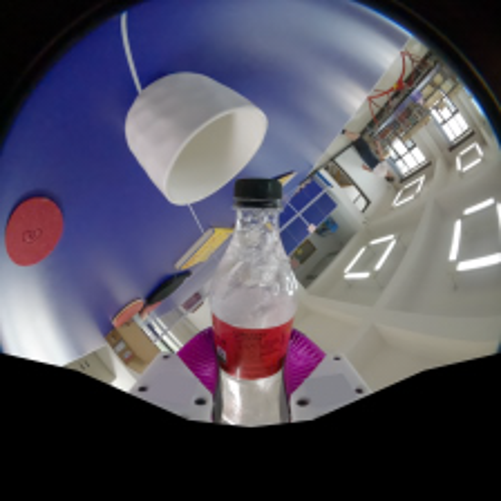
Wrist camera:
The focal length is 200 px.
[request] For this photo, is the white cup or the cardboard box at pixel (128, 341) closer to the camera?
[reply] the white cup
